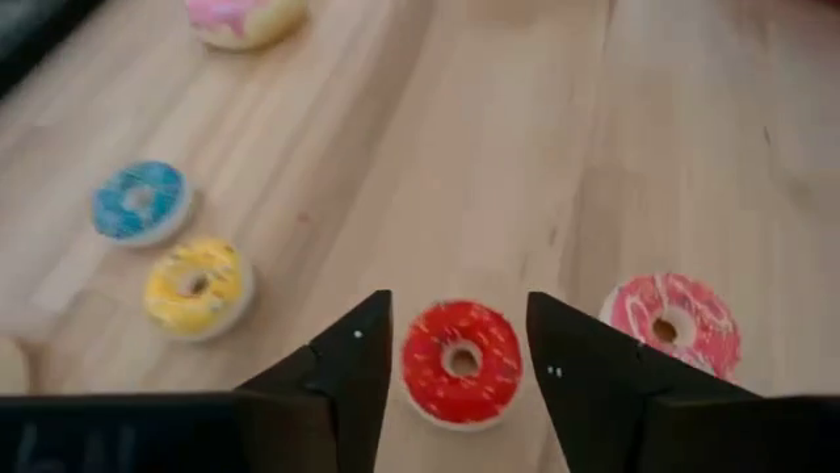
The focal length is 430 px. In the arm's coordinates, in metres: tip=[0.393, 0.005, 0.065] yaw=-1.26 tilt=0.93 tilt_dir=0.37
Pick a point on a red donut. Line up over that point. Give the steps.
Red donut: at (461, 361)
Spot straight below the gripper: (464, 371)
Gap right in the picture ≈ -0.001 m
Gap up in the picture ≈ 0.003 m
Picture right, in the arm's axes = (cos(yaw), sin(yaw)) = (cos(-1.26), sin(-1.26)) = (0.306, -0.952)
Picture up, in the arm's axes = (-sin(yaw), cos(yaw)) = (0.952, 0.306)
Move = gap right · picture right + gap up · picture up = -0.001 · (0.306, -0.952) + 0.003 · (0.952, 0.306) = (0.003, 0.002) m
New position = tip + move = (0.393, 0.005) + (0.003, 0.002) = (0.396, 0.007) m
Length of the move = √(0.003² + 0.002²) = 0.004 m
Already lined up (within 0.02 m)? 0.004 < 0.02, so yes
